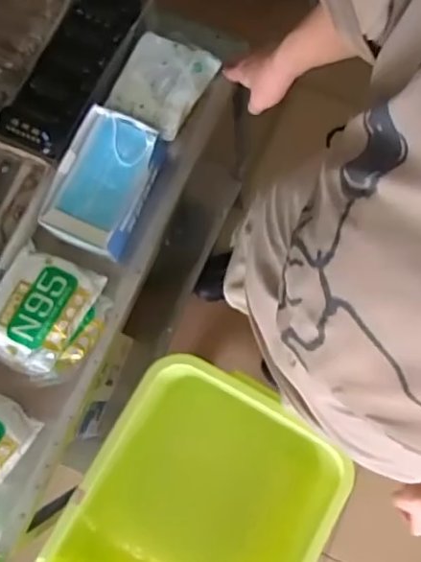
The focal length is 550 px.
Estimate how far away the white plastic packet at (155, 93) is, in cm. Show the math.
Edge pixels: (210, 53), (163, 138)
Real size ≈ 14.2 cm
Size in the image = √((210 - 163)² + (138 - 53)²) = 97 px
Distance = focal length × real size / size in the image = 550 × 14.2 / 97 = 80.5 cm
